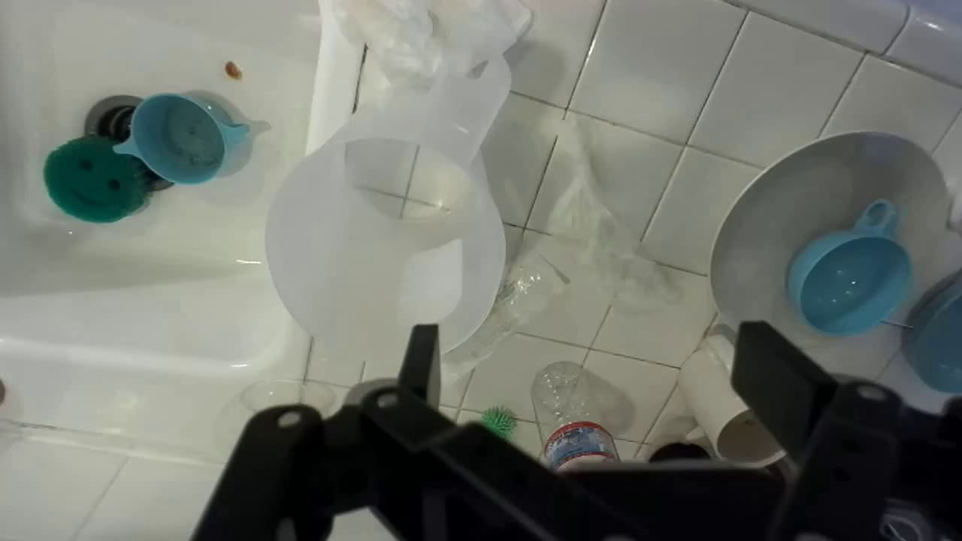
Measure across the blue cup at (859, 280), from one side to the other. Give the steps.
Real size ≈ 10.4 cm
Edge pixels: (830, 233), (884, 319)
Size in the image = √((884 - 830)² + (319 - 233)²) = 102 px
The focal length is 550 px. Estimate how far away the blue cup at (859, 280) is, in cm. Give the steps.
Depth = focal length · real size / size in the image = 550 · 10.4 / 102 = 56.1 cm
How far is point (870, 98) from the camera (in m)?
0.496
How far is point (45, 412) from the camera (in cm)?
57.9
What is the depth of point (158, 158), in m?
0.611
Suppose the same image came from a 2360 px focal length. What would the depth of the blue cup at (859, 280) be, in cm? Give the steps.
Depth = focal length · real size / size in the image = 2360 · 10.4 / 102 = 240.6 cm
